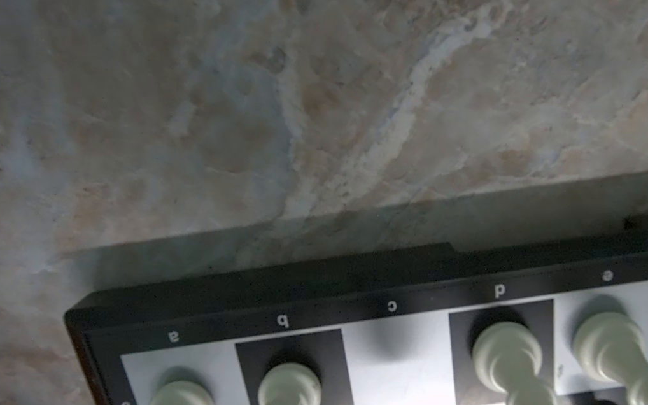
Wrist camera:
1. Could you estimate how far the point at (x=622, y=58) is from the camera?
4.6 inches
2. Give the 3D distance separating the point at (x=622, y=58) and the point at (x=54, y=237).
6.9 inches
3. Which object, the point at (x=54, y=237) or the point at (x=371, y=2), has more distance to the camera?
the point at (x=54, y=237)
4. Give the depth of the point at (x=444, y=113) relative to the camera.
5.0 inches
